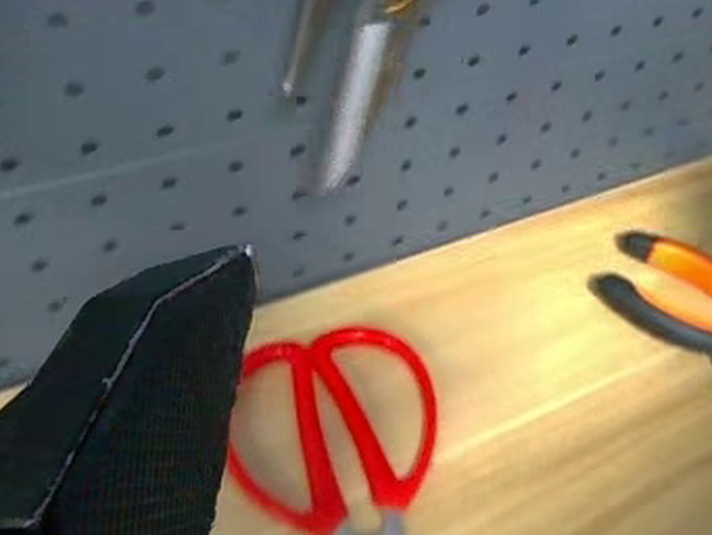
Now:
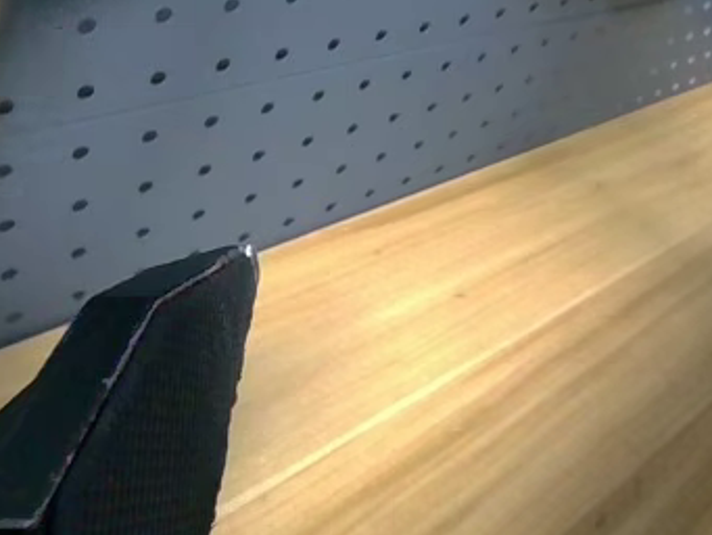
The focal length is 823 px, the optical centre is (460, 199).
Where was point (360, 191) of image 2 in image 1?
[627, 163]
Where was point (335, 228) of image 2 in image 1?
[603, 196]
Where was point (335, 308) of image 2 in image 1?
[604, 265]
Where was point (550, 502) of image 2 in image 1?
out of view
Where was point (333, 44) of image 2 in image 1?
[615, 30]
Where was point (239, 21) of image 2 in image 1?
[540, 13]
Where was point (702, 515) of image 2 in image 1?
out of view
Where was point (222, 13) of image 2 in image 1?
[527, 6]
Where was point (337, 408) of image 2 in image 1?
[605, 351]
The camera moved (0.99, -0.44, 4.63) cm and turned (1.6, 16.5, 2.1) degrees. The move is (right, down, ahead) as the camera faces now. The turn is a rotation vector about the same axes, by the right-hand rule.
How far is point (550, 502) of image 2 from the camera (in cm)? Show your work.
Same point in image 1: out of view, so can't triangulate
Depth ≈ 32.7 cm
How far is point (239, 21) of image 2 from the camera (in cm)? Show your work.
Same point in image 1: (540, 13)
Lens distortion: small
Without the rotation = (540, 13) rotated by (-1.6, -16.5, -2.1) degrees = (294, 36)
Disparity in x = 294 - 239 = 55 px
Pixels from centre = 294 - 460 = -166 px
Depth = (focal length * move right - pixels from centre * move ahead) / disparity = (823 * 0.99 - (-166) * 4.63) / 55 = (814.77 - (-768.58)) / 55 = 1583.35 / 55 = 28.8 cm
